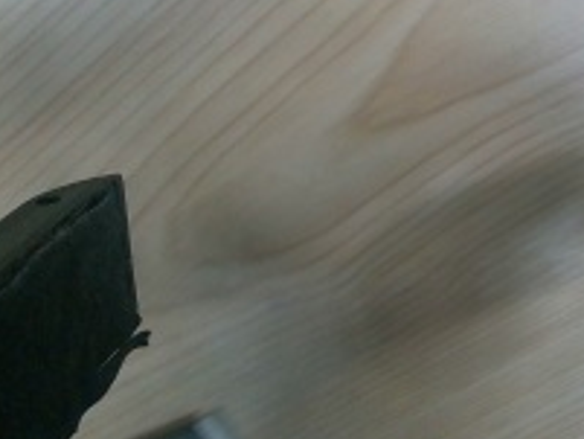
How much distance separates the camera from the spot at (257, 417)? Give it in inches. Somewhere near 5.3 inches.
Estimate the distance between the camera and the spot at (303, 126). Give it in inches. It's about 4.5 inches away.
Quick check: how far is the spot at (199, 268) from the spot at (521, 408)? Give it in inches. The distance is about 2.8 inches.
